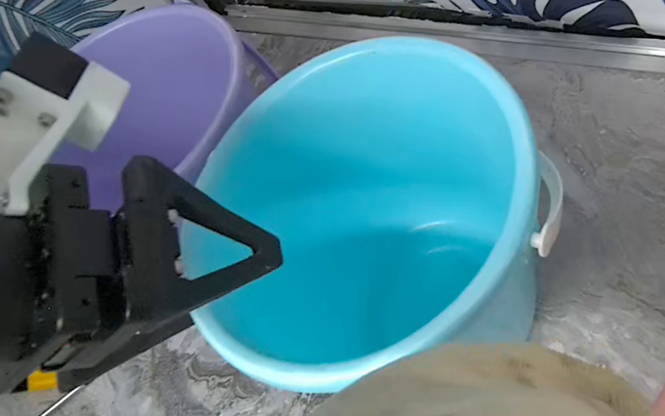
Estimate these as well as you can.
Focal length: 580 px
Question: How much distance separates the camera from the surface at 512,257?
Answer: Looks like 27.6 centimeters.

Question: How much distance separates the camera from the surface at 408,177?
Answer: Looks like 44.9 centimeters.

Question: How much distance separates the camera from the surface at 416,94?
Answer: Looks like 39.0 centimeters.

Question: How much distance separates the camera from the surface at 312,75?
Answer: Looks like 41.2 centimeters.

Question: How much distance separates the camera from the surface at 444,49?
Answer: Looks like 35.9 centimeters.

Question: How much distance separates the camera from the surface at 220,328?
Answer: Looks like 32.9 centimeters.

